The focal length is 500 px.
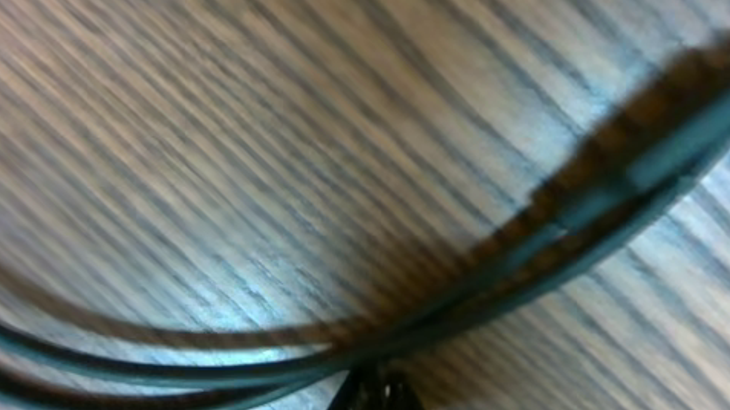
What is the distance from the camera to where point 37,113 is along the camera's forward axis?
0.092m

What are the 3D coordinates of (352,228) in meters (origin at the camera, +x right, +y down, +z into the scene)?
(-0.002, 0.004, 0.090)

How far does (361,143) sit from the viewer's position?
0.086m

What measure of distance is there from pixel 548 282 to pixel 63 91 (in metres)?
0.093

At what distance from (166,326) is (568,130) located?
0.274 ft

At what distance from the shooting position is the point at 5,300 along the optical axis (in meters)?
0.102

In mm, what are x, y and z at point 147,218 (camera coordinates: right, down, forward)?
(-41, 2, 94)

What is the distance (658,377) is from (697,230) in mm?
29

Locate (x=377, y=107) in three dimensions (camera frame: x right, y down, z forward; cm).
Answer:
(0.2, -1.6, 8.4)

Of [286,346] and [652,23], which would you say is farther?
[286,346]

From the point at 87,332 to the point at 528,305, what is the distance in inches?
3.43

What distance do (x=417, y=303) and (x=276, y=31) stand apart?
5.4 cm

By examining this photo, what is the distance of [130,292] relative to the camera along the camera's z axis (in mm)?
98

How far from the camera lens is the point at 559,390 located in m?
0.092

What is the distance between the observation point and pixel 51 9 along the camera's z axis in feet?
0.289

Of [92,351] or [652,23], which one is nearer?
[652,23]

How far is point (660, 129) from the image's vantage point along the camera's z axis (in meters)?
0.077

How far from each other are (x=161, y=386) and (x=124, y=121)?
0.174 feet

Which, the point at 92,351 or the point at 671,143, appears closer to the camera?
the point at 671,143

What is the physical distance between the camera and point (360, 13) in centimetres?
8.1

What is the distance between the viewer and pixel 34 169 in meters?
0.095
